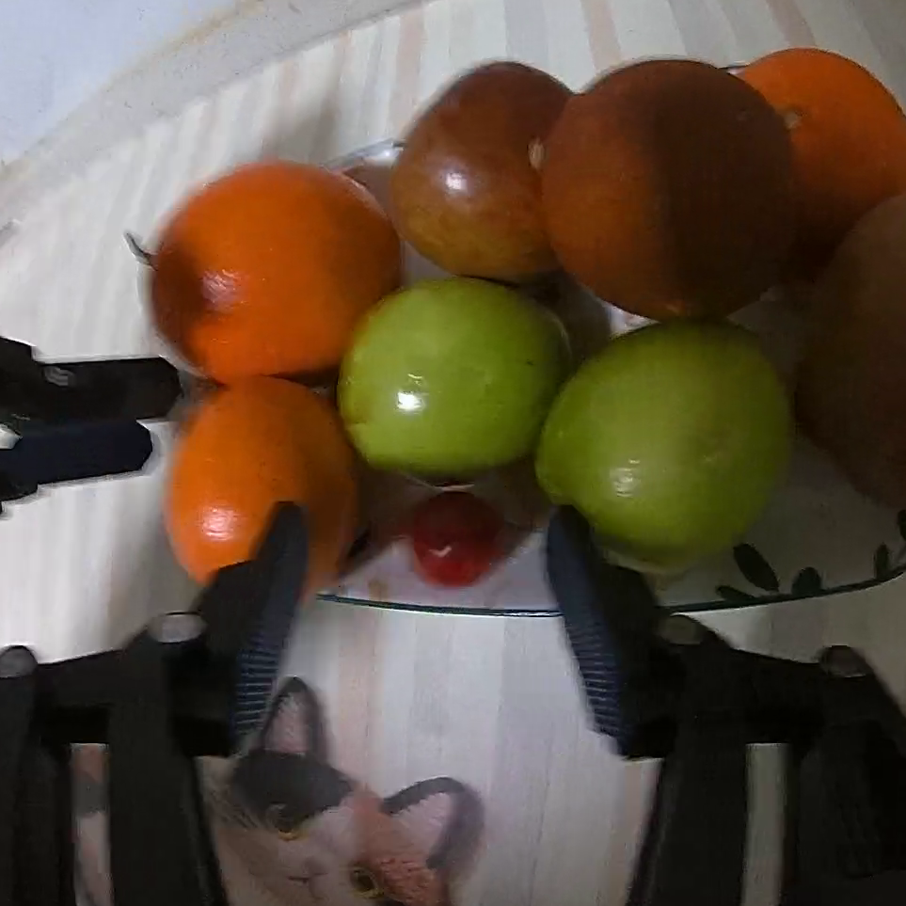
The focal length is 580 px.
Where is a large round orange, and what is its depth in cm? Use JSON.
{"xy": [269, 266], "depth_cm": 14.9}
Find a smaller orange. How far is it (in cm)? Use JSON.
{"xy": [259, 444], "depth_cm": 13.4}
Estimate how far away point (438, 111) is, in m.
0.140
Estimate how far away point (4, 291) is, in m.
0.417
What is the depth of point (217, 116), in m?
0.322
